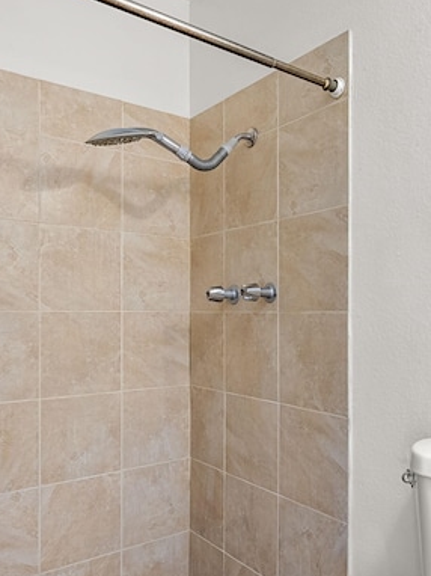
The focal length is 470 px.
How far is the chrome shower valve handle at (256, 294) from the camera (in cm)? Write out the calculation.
Endpoints: (240, 293), (277, 293)
Real size ≈ 10.5 cm
Size in the image = 277 − 240 = 37 px
Depth = focal length × real size ÷ size in the image = 470 × 10.5 ÷ 37 = 133.4 cm
